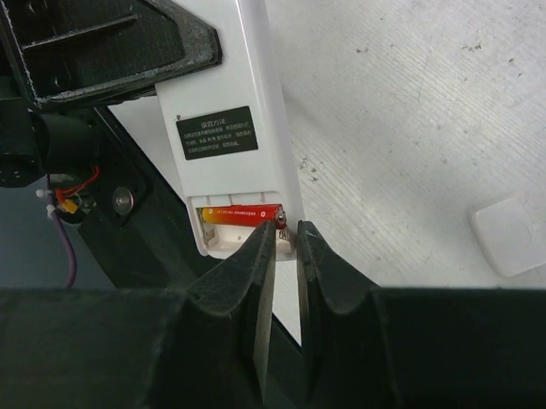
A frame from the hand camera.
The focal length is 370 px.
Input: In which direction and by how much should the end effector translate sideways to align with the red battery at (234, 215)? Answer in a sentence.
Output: To be in line with the red battery at (234, 215), the fingertips should slide 0.8 inches to the left.
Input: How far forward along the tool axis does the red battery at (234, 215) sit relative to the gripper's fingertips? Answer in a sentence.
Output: In the pointing direction, the distance still to close between the jaws and the red battery at (234, 215) is 0.3 inches.
